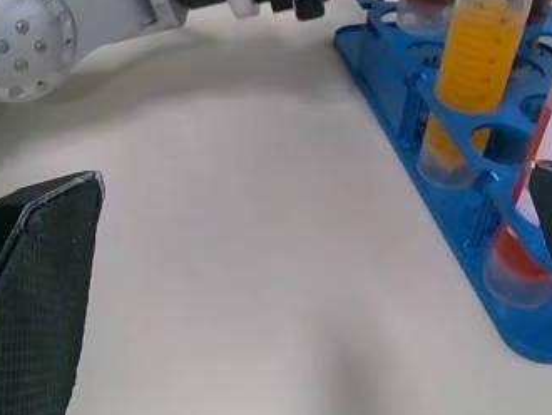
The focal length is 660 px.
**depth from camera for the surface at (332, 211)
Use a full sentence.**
Measured from the camera, the surface at (332, 211) is 289 millimeters away.

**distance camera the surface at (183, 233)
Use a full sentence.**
Along the camera's viewing axis, the surface at (183, 233) is 275 millimeters out.

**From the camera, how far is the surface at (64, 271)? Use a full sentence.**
The surface at (64, 271) appears at a camera distance of 85 millimeters.

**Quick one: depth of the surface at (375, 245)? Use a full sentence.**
In this image, the depth of the surface at (375, 245) is roughly 276 millimeters.

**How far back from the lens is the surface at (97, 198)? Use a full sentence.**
The distance between the camera and the surface at (97, 198) comes out to 103 millimeters.

